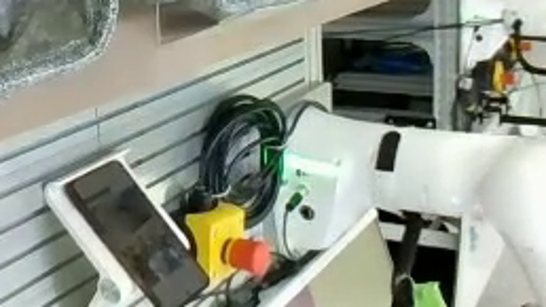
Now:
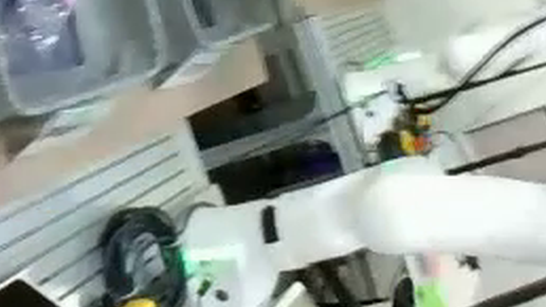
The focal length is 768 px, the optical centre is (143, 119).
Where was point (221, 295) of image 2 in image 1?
[307, 212]
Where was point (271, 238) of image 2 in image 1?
[384, 166]
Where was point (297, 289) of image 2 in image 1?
[371, 215]
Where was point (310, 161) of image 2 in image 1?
[387, 54]
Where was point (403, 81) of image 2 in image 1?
[522, 17]
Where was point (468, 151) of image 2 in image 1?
out of view
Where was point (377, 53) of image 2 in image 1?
out of view
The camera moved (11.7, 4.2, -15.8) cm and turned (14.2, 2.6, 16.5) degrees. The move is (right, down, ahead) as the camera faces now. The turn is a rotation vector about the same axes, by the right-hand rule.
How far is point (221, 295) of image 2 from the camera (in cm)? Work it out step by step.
Match in image 1: (307, 212)
Lens distortion: small
With the camera's turn undone = (307, 212) rotated by (-14.2, -2.6, -16.5) degrees = (328, 361)
Parallax in x = 328 − 221 = 107 px
Pixels from centre = 328 − 143 = 185 px
Depth = (focal length × move right − pixels from centre × move ahead) ÷ parallax = (768 × 11.7 − 185 × (-15.8)) ÷ 107 = (8985.6 − (-2923)) ÷ 107 = 11908.6 ÷ 107 = 111.3 cm
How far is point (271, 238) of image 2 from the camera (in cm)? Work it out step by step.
Match in image 1: (384, 166)
Lens distortion: too large to triangulate
Depth ≈ 108.0 cm
